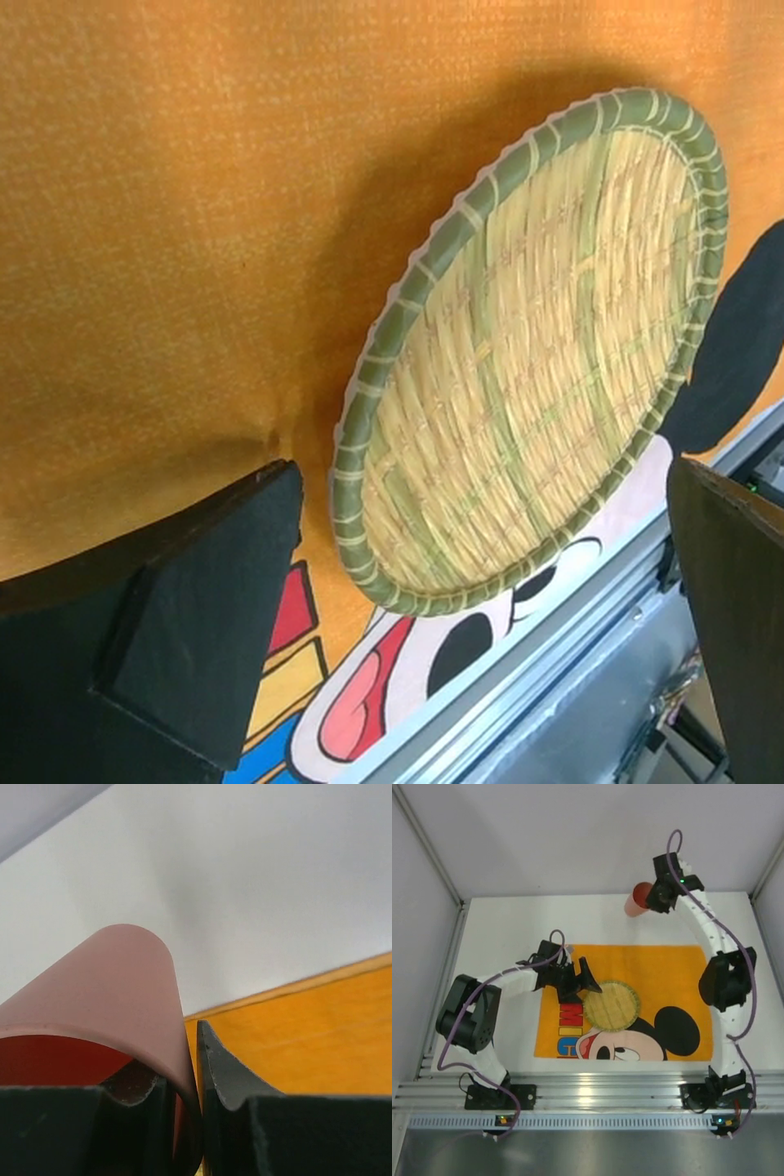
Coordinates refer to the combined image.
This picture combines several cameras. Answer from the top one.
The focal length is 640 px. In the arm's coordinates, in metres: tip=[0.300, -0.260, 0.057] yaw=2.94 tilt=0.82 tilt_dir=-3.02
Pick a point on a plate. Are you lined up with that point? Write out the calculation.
Plate: pixel (535, 352)
Where the gripper would land, going straight down: (399, 418)
Error right in the image ≈ 0.060 m
Error up in the image ≈ -0.010 m (as if seen from straight overhead; perspective puts the point's pixel above the landing spot)
Image right, in the arm's axes = (cos(yaw), sin(yaw)) = (cos(2.94), sin(2.94)) = (-0.980, 0.200)
Image up, in the arm's axes = (-sin(yaw), cos(yaw)) = (-0.200, -0.980)
Move = error right · image right + error up · image up = 0.060 · (-0.980, 0.200) + (-0.010) · (-0.200, -0.980) = (-0.057, 0.022) m
Goal = tip + move = (0.300, -0.260) + (-0.057, 0.022) = (0.243, -0.238) m
Distance to move = √((-0.057)² + 0.022²) = 0.061 m
Lined up (within 0.02 m)? 0.061 ≥ 0.02, so no
